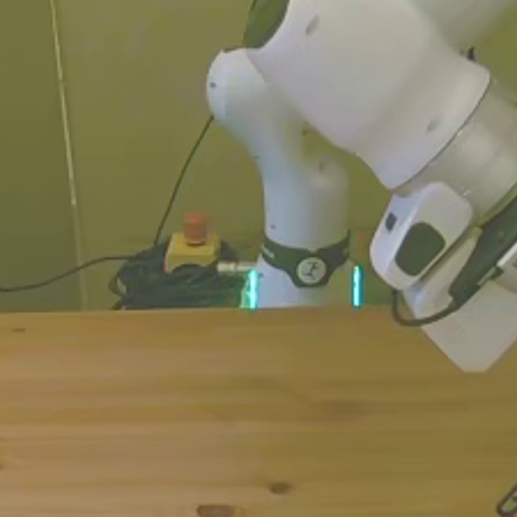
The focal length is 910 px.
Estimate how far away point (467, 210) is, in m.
0.53
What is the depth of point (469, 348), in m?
0.58
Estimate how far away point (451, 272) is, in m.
0.55
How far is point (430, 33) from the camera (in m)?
0.51
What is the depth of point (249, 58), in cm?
53.6
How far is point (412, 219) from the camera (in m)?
0.54
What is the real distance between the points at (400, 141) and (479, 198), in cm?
5.6
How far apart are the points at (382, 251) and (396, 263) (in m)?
0.03
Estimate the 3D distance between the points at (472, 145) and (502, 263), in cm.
8.5
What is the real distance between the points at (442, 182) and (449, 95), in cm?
4.8
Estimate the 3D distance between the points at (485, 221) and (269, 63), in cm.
16.1
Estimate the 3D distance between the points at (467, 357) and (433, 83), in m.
0.17
